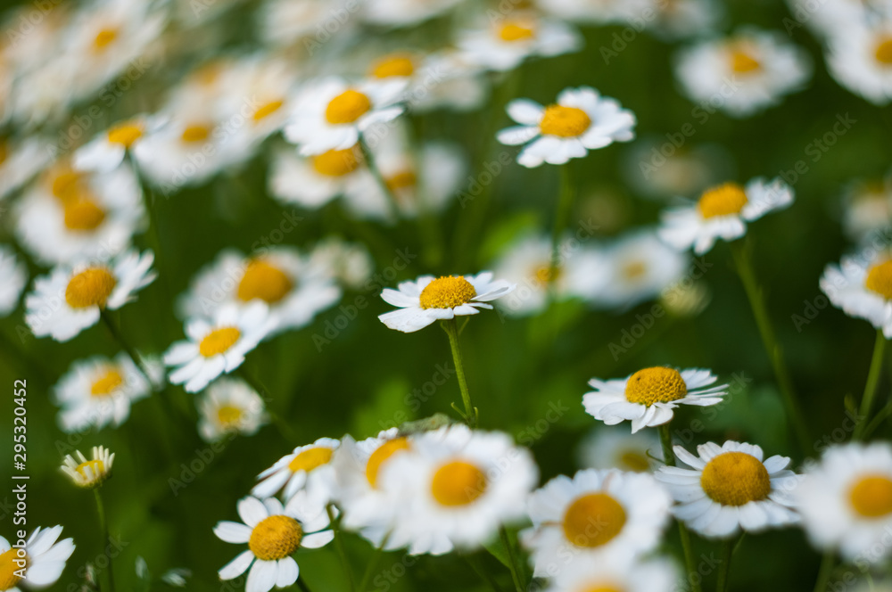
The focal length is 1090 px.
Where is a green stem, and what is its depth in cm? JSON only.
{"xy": [772, 344], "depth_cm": 15.1}
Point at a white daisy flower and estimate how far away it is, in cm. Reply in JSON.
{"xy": [265, 285], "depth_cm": 17.0}
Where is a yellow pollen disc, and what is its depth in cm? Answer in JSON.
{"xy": [735, 479], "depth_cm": 11.8}
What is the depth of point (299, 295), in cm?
17.2
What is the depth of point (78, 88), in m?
0.215
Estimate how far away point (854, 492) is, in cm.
11.2
